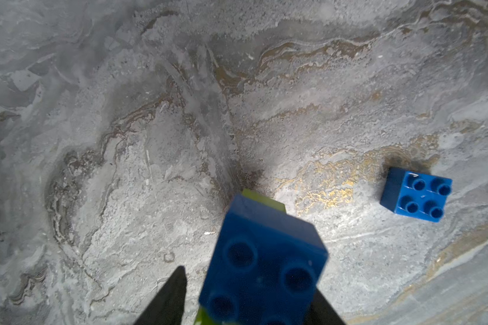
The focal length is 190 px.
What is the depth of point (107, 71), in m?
0.202
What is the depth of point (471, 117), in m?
0.155
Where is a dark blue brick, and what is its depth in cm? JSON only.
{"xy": [415, 194], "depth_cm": 14.9}
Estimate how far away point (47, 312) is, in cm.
24.9
